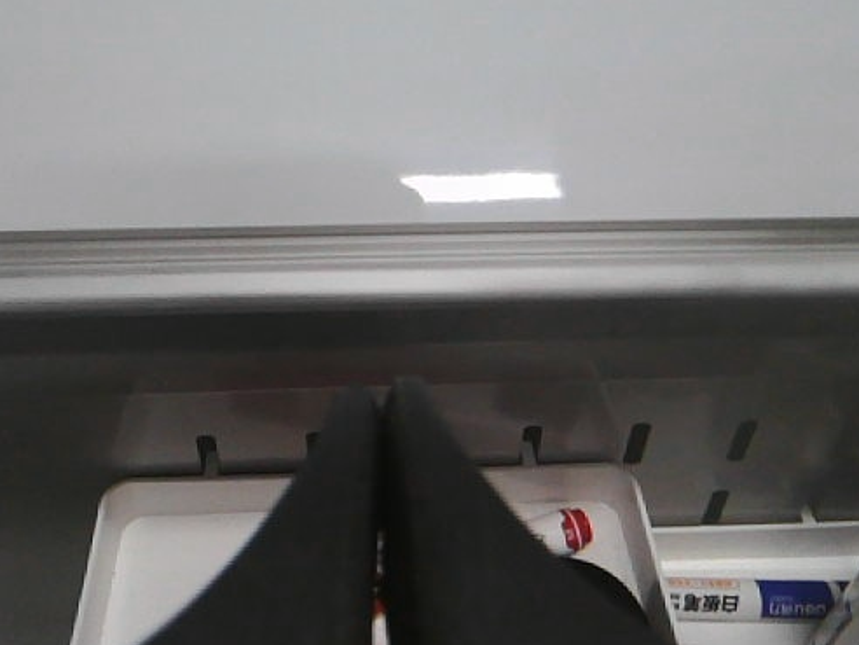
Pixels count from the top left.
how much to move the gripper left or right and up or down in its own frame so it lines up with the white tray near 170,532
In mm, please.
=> 77 millimeters left / 150 millimeters down.
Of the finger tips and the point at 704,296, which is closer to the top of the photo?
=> The point at 704,296.
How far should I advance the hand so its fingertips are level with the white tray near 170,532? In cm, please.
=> 15.9 centimeters.
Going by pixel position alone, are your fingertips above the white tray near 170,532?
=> Yes.
